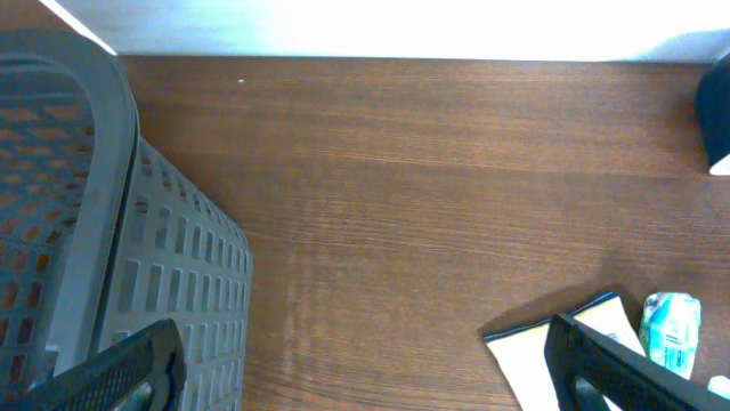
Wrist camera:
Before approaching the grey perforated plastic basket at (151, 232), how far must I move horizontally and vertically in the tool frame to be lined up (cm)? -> It's 12.8 centimetres to the left and 3.8 centimetres down in the gripper's frame.
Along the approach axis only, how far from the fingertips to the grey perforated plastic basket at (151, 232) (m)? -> 0.119 metres or so.
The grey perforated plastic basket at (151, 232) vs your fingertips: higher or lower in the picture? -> The grey perforated plastic basket at (151, 232) is higher in the picture.
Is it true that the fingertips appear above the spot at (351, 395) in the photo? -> Yes.
